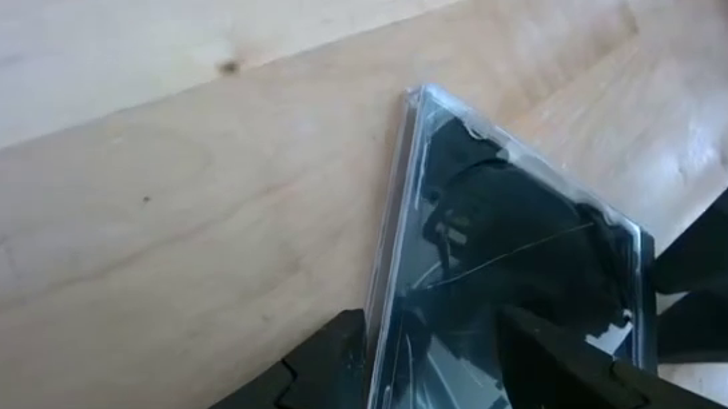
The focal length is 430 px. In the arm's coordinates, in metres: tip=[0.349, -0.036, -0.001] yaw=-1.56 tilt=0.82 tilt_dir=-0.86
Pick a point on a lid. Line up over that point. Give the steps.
Lid: at (492, 258)
Spot straight below the gripper: (419, 317)
Gap right in the picture ~ 0.027 m
Gap up in the picture ~ 0.017 m
Picture right, in the arm's axes = (cos(yaw), sin(yaw)) = (cos(-1.56), sin(-1.56)) = (0.011, -1.000)
Picture up, in the arm's axes = (-sin(yaw), cos(yaw)) = (1.000, 0.011)
Move = gap right * picture right + gap up * picture up = 0.027 * (0.011, -1.000) + 0.017 * (1.000, 0.011) = (0.017, -0.027) m
Goal = tip + move = (0.349, -0.036) + (0.017, -0.027) = (0.366, -0.063) m
Length of the move = sqrt(0.017**2 + (-0.027)**2) = 0.032 m
Lined up already (within 0.02 m)? 0.032 >= 0.02, so no
